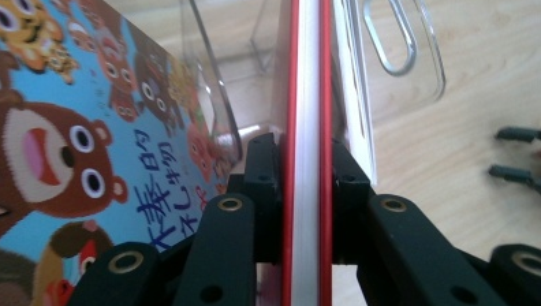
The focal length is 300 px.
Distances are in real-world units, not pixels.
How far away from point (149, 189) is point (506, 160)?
18.56 inches

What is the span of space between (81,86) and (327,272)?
0.124m

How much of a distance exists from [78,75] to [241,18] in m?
0.261

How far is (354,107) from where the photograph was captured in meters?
0.213

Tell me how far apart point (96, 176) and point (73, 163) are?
12 millimetres

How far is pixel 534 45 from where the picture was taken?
46.9cm

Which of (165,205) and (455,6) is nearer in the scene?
(165,205)

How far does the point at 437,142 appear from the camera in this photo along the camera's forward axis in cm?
39.2

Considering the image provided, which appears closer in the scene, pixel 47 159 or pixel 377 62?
pixel 47 159

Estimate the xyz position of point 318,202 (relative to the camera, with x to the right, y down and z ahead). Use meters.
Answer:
(0.013, 0.013, 0.079)

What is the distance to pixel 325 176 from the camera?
0.080 metres

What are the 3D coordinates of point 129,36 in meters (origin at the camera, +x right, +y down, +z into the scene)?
(-0.092, -0.076, 0.190)

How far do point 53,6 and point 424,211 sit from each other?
1.307 ft

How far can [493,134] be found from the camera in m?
0.419

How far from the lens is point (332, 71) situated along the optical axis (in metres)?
0.226

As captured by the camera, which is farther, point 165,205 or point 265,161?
point 165,205

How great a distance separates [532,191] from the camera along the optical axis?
41.8 cm

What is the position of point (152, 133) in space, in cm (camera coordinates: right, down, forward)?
(-7.2, -1.2, 17.8)

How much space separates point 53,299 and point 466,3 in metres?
0.575

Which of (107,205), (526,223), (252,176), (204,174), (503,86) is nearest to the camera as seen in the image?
(252,176)

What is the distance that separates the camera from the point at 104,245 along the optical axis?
0.110m

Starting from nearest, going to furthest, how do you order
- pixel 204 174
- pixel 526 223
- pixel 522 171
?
pixel 204 174 → pixel 522 171 → pixel 526 223

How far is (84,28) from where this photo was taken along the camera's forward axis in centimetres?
14.2
